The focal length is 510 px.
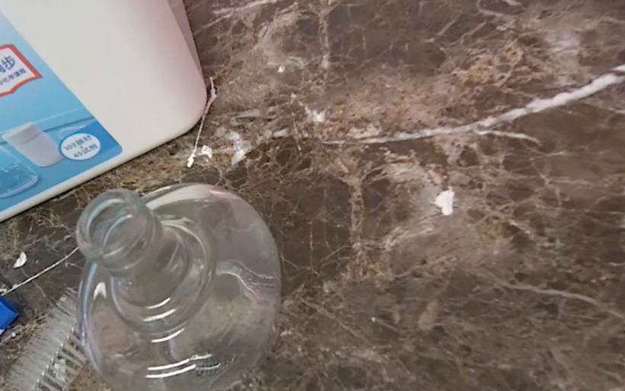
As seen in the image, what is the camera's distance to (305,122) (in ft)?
0.863

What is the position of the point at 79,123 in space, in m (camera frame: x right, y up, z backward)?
(-0.108, 0.030, -0.232)

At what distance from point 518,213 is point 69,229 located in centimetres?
21.7

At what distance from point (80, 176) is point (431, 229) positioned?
0.177 m

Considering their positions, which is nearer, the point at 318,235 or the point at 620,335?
the point at 620,335

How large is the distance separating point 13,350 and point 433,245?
0.205 meters

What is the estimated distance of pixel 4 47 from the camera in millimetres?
190

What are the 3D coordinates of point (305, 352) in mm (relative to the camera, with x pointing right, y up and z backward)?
(-4, -61, -207)

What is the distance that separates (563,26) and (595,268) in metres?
0.113

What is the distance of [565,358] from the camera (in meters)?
0.188

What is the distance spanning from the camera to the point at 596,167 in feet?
0.724

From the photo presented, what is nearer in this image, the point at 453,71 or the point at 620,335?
the point at 620,335

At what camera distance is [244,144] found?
0.265 m

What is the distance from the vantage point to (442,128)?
0.245 metres

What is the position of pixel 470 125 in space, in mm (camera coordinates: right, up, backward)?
(69, 28, -242)

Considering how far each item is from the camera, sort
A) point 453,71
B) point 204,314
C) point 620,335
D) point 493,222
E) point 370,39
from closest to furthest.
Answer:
point 204,314 < point 620,335 < point 493,222 < point 453,71 < point 370,39

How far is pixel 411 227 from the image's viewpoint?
0.224 meters

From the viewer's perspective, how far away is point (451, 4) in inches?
10.97

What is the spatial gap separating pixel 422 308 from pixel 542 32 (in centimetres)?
13.9

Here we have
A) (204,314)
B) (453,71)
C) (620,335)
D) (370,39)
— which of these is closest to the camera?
(204,314)

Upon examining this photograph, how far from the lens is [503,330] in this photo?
197 mm

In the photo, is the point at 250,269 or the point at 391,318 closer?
the point at 250,269

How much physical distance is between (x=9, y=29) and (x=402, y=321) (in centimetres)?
18.2
